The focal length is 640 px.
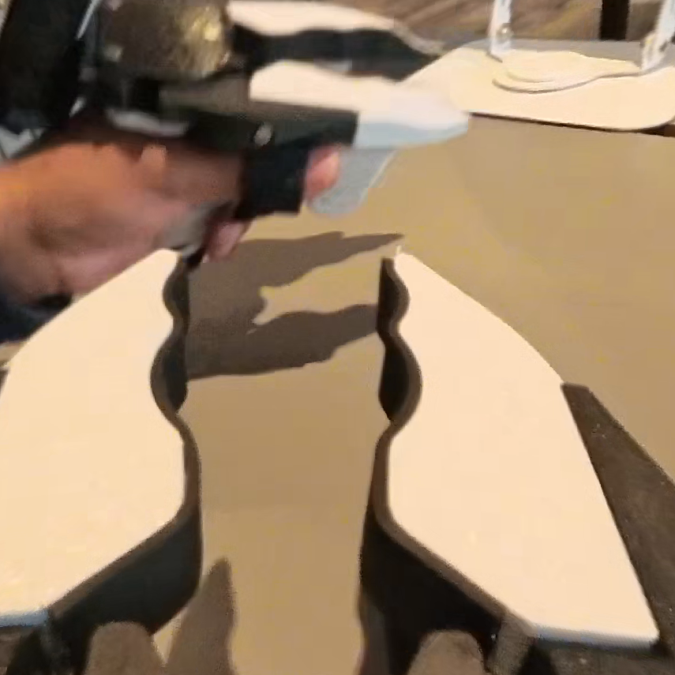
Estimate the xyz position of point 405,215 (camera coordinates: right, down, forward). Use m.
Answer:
(0.040, -0.078, 0.395)

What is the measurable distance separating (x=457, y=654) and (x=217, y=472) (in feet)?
0.687

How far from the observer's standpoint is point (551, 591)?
0.070 metres

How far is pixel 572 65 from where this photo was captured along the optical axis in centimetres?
51.8

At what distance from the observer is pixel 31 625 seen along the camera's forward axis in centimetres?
6.1

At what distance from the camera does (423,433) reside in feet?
0.286

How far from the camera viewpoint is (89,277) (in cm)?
25.4

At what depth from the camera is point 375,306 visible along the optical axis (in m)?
0.330

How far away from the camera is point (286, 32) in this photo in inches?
10.19

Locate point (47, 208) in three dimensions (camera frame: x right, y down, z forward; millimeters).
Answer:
(-112, -50, 232)

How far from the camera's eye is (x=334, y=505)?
9.57 inches

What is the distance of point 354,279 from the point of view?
0.353 meters

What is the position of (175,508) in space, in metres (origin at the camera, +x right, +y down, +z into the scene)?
(-0.019, 0.019, 0.073)
